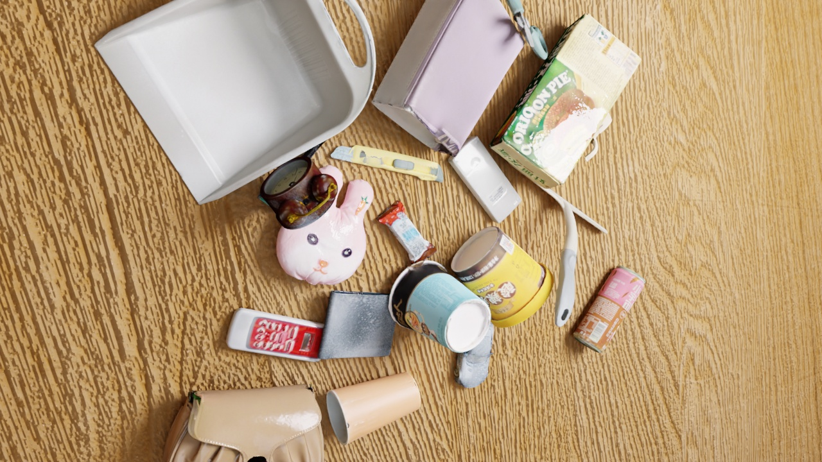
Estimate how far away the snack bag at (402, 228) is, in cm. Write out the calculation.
Edge pixels: (387, 208), (427, 258)
True span: about 9.3 cm
Span in pixels = sqrt((427 - 387)^2 + (258 - 208)^2) = 64 px
Focal length: about 590 px
Distance = focal length * true span / span in pixels = 590 * 9.3 / 64 = 85.7 cm
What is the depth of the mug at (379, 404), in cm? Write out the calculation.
Edge pixels: (329, 419), (421, 396)
True span: about 13.7 cm
Span in pixels = sqrt((421 - 329)^2 + (419 - 396)^2) = 95 px
Distance = focal length * true span / span in pixels = 590 * 13.7 / 95 = 85.1 cm
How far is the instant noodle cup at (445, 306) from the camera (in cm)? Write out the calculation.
Edge pixels: (394, 282), (488, 328)
True span: about 14.8 cm
Span in pixels = sqrt((488 - 394)^2 + (328 - 282)^2) = 105 px
Distance = focal length * true span / span in pixels = 590 * 14.8 / 105 = 83.2 cm
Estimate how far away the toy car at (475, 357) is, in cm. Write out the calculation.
Edge pixels: (489, 324), (482, 382)
True span: about 9.3 cm
Span in pixels = sqrt((489 - 482)^2 + (382 - 324)^2) = 58 px
Distance = focal length * true span / span in pixels = 590 * 9.3 / 58 = 94.6 cm
